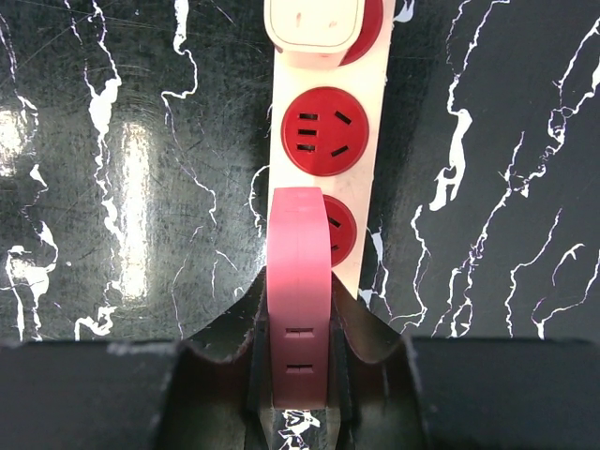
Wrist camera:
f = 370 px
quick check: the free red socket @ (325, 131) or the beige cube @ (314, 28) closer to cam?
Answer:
beige cube
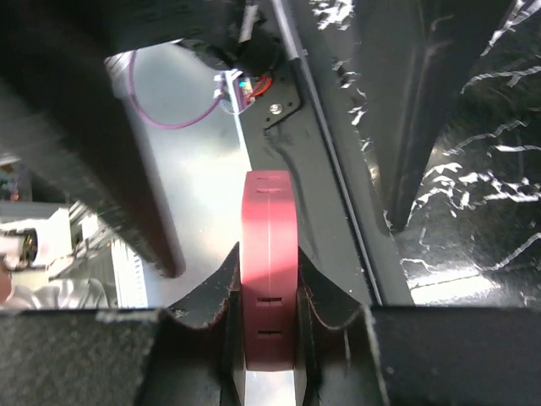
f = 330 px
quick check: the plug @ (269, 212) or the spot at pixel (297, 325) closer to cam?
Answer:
spot at pixel (297, 325)
